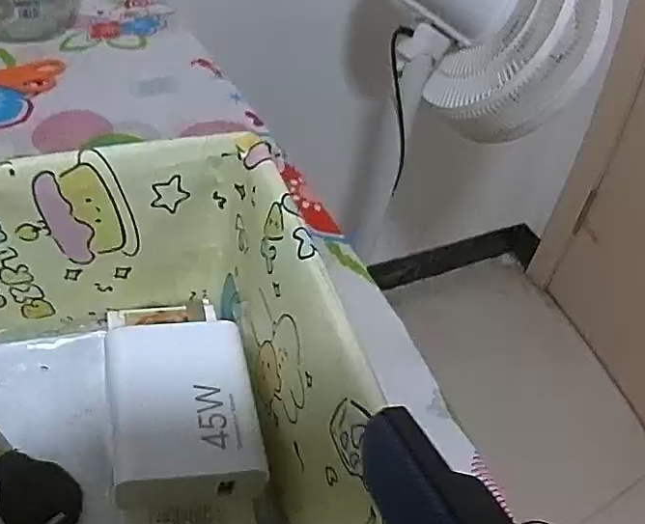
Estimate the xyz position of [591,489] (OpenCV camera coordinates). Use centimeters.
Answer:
(57.1, 43.9, 105.5)

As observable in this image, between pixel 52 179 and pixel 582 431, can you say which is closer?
pixel 52 179

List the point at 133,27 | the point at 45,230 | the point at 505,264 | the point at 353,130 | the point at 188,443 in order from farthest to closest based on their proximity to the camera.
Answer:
the point at 505,264, the point at 353,130, the point at 133,27, the point at 45,230, the point at 188,443

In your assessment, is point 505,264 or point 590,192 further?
point 505,264

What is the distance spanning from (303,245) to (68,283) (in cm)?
9.9

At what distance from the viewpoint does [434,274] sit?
1.356m

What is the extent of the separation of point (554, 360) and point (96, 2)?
1146 millimetres

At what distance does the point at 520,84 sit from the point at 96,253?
19.54 inches

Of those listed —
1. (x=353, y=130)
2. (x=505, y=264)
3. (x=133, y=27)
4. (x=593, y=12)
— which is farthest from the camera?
(x=505, y=264)

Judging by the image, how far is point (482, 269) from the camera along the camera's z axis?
55.47 inches

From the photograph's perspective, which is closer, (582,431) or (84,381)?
(84,381)

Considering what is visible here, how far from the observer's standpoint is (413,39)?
2.078 feet

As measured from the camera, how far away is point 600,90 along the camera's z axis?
107.0 centimetres

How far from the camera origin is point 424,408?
250 mm

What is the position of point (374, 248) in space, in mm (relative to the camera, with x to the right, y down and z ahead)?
(101, -25, 1152)

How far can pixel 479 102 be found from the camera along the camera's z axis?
61.4 centimetres

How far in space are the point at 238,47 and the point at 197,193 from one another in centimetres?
56.1

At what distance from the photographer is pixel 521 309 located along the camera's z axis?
4.394ft

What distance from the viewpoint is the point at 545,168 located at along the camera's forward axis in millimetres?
1234

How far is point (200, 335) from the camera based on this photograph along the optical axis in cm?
19.1

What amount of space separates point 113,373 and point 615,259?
1.208 metres

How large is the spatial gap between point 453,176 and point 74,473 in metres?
1.002

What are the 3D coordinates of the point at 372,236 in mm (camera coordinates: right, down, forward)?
(94, -46, 1114)
